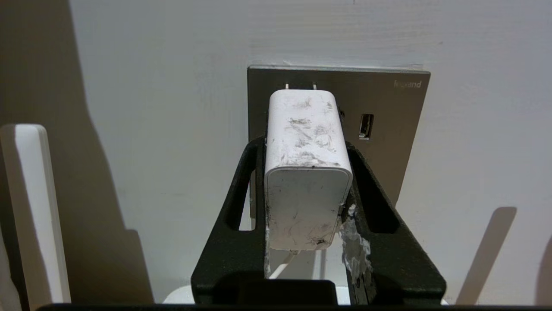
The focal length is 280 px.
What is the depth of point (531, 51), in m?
0.136
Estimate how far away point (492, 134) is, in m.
0.155
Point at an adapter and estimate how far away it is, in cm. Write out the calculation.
Pixel: (305, 169)
Opposite edges: (265, 170), (351, 170)
Apparent size = 351 - 265 = 86 px
True size ≈ 2.8 cm
Depth = focal length × true size / apparent size = 280 × 2.8 / 86 = 9.1 cm
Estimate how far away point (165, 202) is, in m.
0.190
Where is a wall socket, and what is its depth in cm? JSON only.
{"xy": [379, 104], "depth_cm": 14.3}
